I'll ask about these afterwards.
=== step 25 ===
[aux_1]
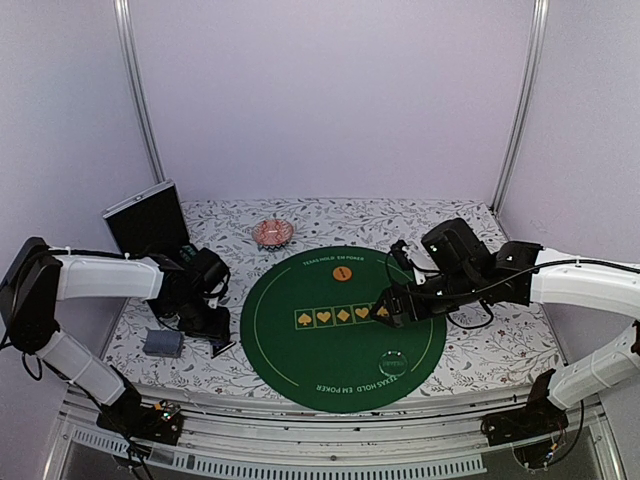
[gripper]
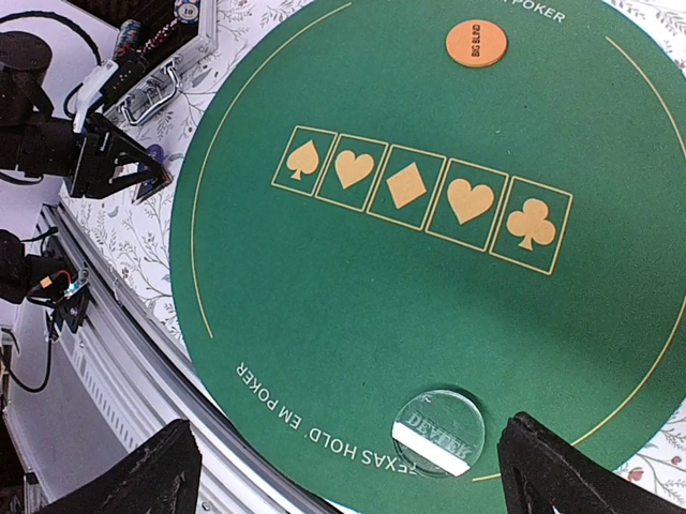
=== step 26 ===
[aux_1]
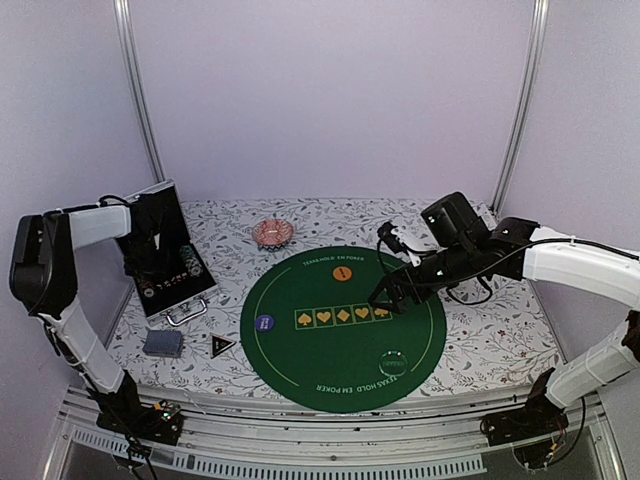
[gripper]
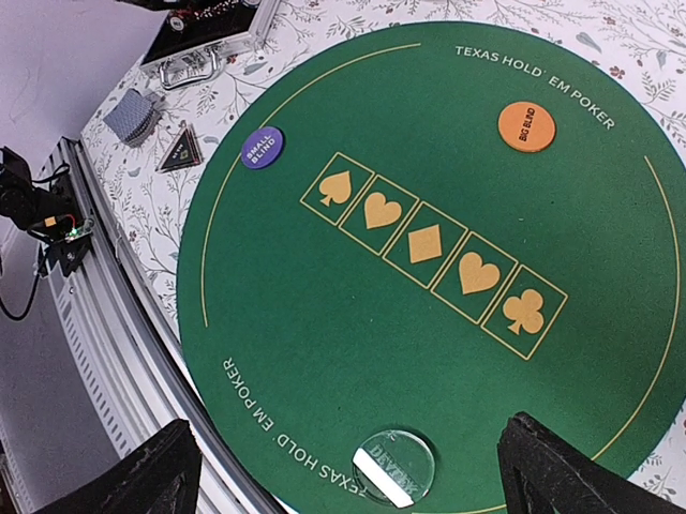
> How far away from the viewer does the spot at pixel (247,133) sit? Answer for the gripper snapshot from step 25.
Approx. 320 millimeters
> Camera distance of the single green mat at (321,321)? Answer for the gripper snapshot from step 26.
Approx. 282 millimeters
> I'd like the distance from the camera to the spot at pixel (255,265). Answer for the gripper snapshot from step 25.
Approx. 292 millimeters
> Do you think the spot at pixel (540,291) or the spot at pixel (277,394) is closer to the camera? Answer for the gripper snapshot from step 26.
The spot at pixel (540,291)
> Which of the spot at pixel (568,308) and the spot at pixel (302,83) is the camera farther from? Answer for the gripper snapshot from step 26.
The spot at pixel (302,83)
